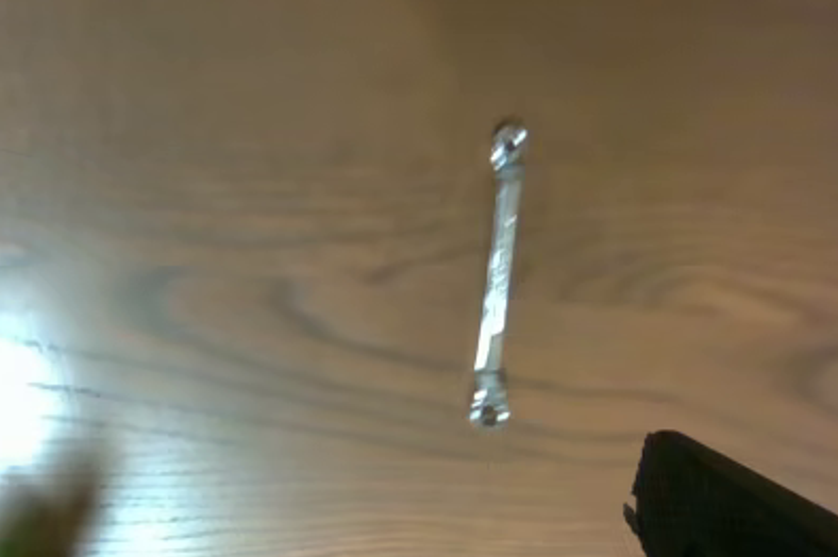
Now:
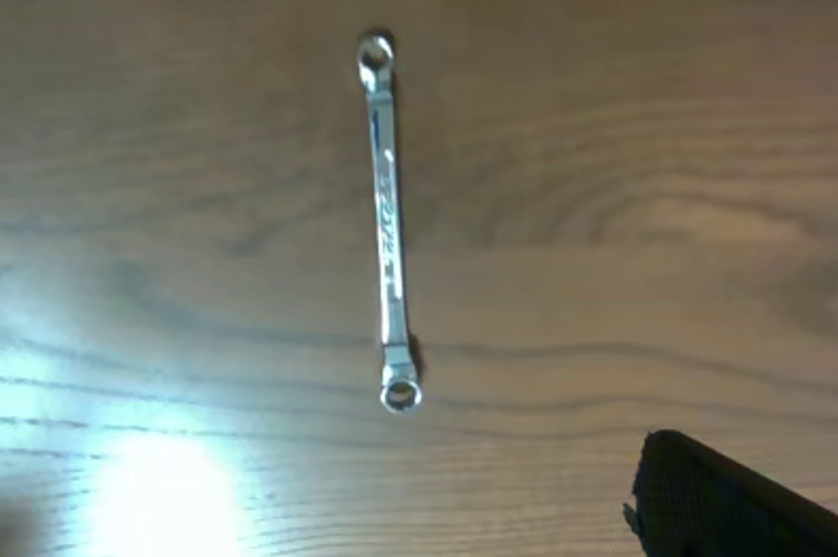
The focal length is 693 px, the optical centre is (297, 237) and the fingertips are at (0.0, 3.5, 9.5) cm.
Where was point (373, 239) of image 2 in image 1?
[483, 284]
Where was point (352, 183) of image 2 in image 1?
[472, 238]
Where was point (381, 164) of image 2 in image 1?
[503, 226]
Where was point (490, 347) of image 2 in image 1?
[559, 383]
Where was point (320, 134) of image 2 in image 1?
[451, 196]
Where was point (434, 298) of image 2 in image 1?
[522, 338]
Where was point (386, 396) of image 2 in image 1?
[479, 415]
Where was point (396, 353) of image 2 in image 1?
[489, 380]
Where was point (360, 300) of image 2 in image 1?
[461, 333]
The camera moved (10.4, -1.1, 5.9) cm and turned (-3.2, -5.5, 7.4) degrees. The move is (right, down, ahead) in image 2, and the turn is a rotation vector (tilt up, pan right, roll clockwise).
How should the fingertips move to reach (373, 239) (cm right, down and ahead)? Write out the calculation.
Same point in image 1: (483, 284)
Lens distortion: small
Corrected for the turn = (483, 284) rotated by (3.2, 5.5, -7.4) degrees = (558, 217)
Parallax in x = 558 - 373 = 185 px
Pixels from centre = 558 - 297 = 261 px
Depth = (focal length * move right - pixels from centre * move ahead) / parallax = (693 * 10.4 - 261 * 5.9) / 185 = (7207.2 - 1539.9) / 185 = 5667.3 / 185 = 30.6 cm
Right of the camera = (x - centre x) * depth / focal length = (373 - 297) * 30.6 / 693 = 3.4 cm
Down from the camera = (y - centre y) * depth / focal length = (239 - 237) * 30.6 / 693 = 0.1 cm
From the fingertips = (right, down, depth) - fingertips = (3.4, 0.1, 30.6) - (0.0, 3.5, 9.5) = (3.4, -3.4, 21.1) cm
Would closing now pinch that exact spot? no
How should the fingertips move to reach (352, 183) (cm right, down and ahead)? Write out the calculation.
Same point in image 1: (472, 238)
Lens distortion: small
Corrected for the turn = (472, 238) rotated by (3.2, 5.5, -7.4) degrees = (541, 171)
Parallax in x = 541 - 352 = 189 px
Pixels from centre = 541 - 297 = 244 px
Depth = (focal length * move right - pixels from centre * move ahead) / parallax = (693 * 10.4 - 244 * 5.9) / 189 = (7207.2 - 1439.6) / 189 = 5767.6 / 189 = 30.5 cm
Right of the camera = (x - centre x) * depth / focal length = (352 - 297) * 30.5 / 693 = 2.4 cm
Down from the camera = (y - centre y) * depth / focal length = (183 - 237) * 30.5 / 693 = -2.4 cm
From the fingertips = (right, down, depth) - fingertips = (2.4, -2.4, 30.5) - (0.0, 3.5, 9.5) = (2.4, -5.9, 21.0) cm
Would closing now pinch that exact spot? no
